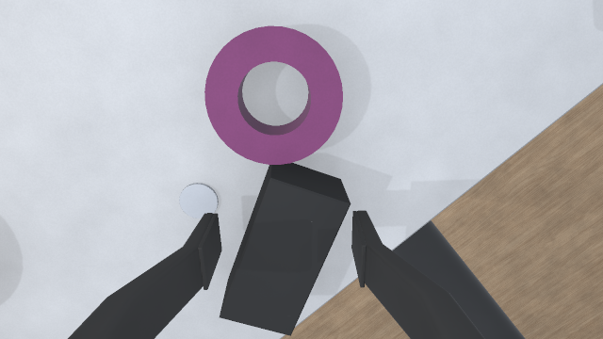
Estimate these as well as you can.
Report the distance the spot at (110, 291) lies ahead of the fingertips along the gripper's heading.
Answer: 1.5 cm.
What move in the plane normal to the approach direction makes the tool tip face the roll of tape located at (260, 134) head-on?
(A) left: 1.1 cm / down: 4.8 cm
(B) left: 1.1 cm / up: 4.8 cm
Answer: (B) left: 1.1 cm / up: 4.8 cm
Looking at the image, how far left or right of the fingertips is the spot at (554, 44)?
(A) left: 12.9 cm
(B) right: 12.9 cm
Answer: (B) right: 12.9 cm
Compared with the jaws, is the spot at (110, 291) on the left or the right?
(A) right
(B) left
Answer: (B) left
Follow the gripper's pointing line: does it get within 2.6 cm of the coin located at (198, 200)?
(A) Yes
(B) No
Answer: (B) No
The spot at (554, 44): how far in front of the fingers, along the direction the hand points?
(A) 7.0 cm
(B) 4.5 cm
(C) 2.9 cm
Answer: (C) 2.9 cm
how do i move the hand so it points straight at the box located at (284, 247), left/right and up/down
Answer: Left: 0.0 cm / down: 0.2 cm.
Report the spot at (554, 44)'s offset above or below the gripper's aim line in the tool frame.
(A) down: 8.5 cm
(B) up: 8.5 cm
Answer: (B) up: 8.5 cm
